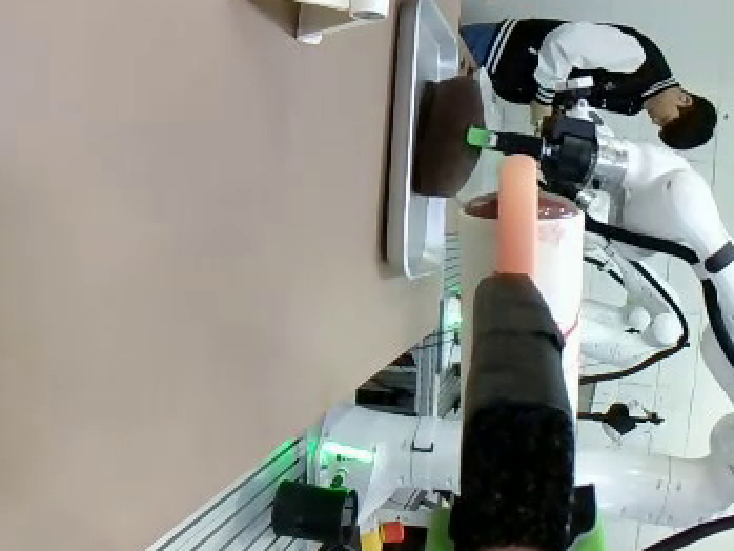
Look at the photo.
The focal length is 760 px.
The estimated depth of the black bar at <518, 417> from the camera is 0.113 m.
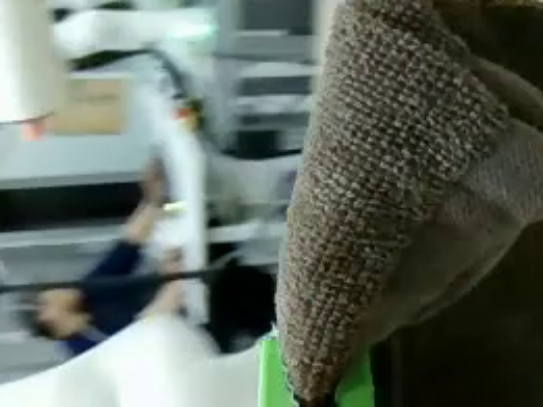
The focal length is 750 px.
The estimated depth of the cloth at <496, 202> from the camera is 0.114 m.
